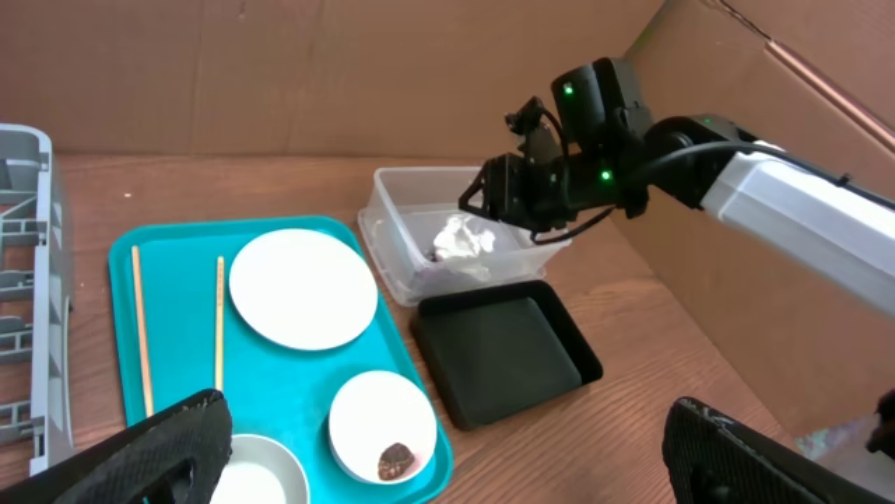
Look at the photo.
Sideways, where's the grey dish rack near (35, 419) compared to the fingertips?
Measured sideways from the fingers, the position of the grey dish rack is 29.3 centimeters to the left.
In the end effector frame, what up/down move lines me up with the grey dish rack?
In end-effector coordinates, the vertical delta from the gripper's pointing axis to the grey dish rack is 17.5 centimeters down.
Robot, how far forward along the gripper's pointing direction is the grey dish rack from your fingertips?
The along-axis distance from the fingertips to the grey dish rack works out to 16.3 centimeters.
